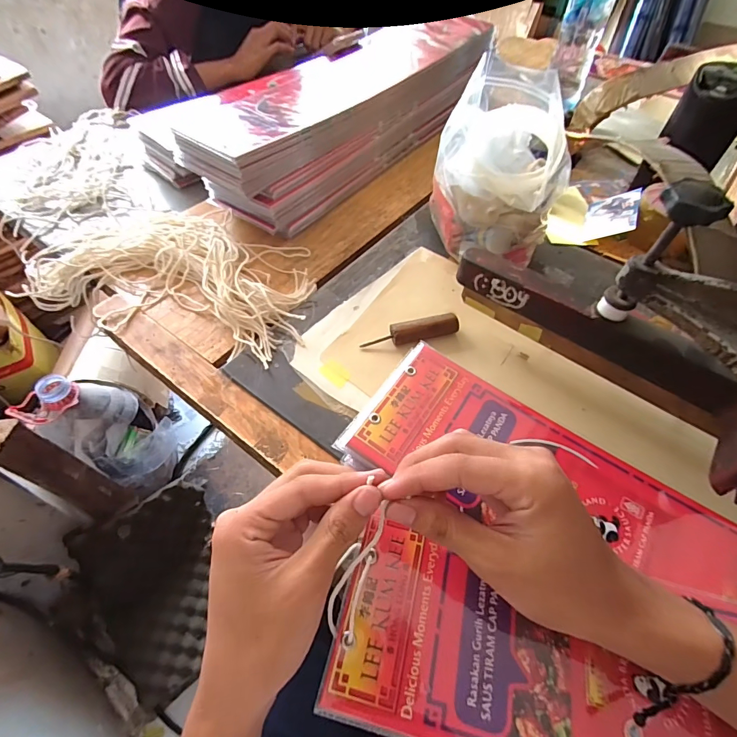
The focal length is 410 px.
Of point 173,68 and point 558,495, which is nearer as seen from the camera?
point 558,495

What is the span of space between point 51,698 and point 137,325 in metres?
0.837

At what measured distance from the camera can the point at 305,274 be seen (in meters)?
0.449

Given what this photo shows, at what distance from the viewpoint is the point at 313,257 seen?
0.482m

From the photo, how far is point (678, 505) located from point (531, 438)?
0.337 ft

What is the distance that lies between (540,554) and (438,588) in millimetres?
74

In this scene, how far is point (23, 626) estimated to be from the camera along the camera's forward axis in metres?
0.865

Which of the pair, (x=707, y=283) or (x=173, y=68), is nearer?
(x=707, y=283)

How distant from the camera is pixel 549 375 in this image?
37.7 cm

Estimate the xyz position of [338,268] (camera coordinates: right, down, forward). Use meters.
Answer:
(-0.035, -0.114, 0.470)

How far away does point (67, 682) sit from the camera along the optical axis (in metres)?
0.841

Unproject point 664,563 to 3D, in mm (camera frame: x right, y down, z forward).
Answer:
(184, 121, 254)

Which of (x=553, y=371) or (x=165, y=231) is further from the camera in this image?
(x=165, y=231)

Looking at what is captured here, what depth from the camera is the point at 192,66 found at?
0.742m

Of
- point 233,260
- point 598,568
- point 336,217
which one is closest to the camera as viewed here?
point 598,568

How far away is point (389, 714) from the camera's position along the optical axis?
207mm

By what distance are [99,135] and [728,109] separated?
34.65 inches

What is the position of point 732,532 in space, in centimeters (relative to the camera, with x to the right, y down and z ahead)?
(23.6, 10.7, 26.6)

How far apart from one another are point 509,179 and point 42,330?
1451mm

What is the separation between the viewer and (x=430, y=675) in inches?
8.54

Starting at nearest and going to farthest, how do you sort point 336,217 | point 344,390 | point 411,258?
point 344,390, point 411,258, point 336,217

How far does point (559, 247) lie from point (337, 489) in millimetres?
442

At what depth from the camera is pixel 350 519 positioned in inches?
8.10
